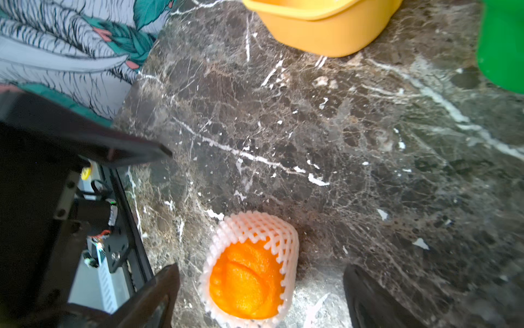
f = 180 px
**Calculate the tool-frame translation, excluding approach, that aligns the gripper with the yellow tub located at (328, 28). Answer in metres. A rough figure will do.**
right by 0.06; up by 0.12

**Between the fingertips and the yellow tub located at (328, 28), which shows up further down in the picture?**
The fingertips

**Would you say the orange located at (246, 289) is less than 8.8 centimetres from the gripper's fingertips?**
Yes

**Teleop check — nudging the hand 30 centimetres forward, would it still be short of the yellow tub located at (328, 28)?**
No

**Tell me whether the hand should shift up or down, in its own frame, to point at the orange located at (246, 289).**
down

